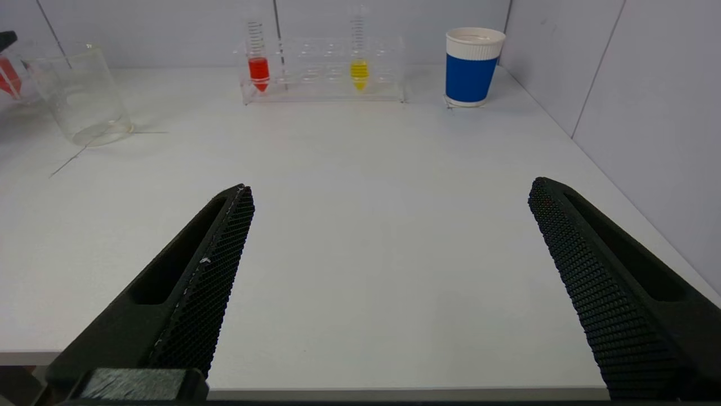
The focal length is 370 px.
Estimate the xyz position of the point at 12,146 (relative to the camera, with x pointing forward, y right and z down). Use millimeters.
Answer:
(440, -423, -74)

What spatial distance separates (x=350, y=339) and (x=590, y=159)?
0.339m

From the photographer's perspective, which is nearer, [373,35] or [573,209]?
[573,209]

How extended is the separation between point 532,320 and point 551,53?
39.9 centimetres

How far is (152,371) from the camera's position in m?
0.062

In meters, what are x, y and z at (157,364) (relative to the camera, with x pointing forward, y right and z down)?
(0.067, -0.038, 0.029)

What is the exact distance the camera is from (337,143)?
0.438 m

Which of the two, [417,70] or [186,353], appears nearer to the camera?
[186,353]

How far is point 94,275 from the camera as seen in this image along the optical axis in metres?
0.278

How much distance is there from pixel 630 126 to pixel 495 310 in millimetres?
240

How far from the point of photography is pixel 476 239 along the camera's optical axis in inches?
12.03

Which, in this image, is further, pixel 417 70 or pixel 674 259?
pixel 417 70

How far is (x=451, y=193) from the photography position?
0.356 metres

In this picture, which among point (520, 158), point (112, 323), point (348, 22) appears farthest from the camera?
point (348, 22)

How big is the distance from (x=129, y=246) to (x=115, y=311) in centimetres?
27.0

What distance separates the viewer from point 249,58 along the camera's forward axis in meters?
0.506

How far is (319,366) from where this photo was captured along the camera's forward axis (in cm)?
22.0

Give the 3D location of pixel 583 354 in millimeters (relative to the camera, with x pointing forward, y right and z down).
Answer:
(223, 135, 90)

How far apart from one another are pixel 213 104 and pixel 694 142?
0.546 m

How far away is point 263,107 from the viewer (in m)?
0.521

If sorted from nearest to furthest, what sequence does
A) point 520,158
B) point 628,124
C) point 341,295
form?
1. point 341,295
2. point 628,124
3. point 520,158

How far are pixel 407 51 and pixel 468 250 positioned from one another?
488 mm

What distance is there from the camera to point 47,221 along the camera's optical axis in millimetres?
329
